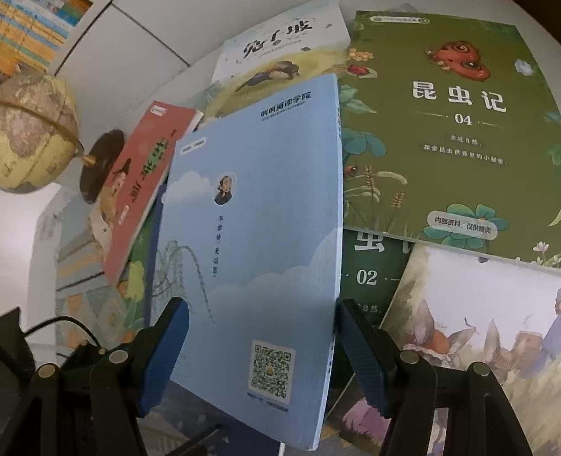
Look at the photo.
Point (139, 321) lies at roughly 22.6 cm from the camera.
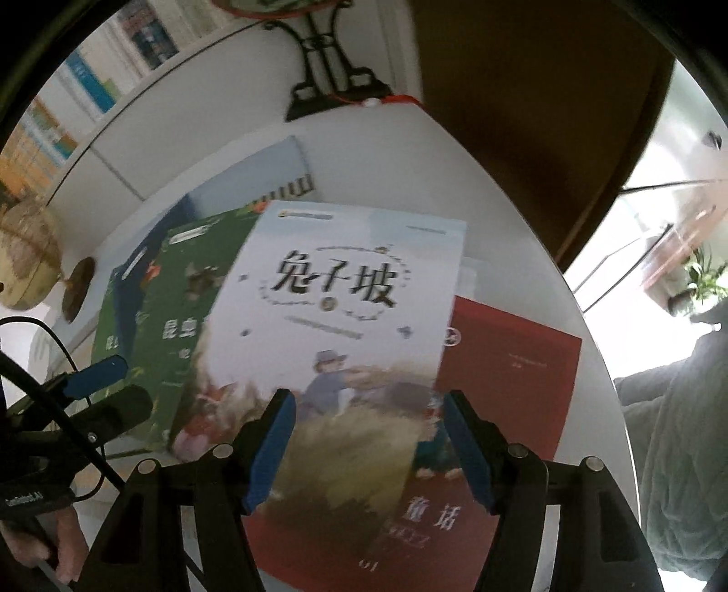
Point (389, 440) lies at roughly 14.0 cm from the camera.
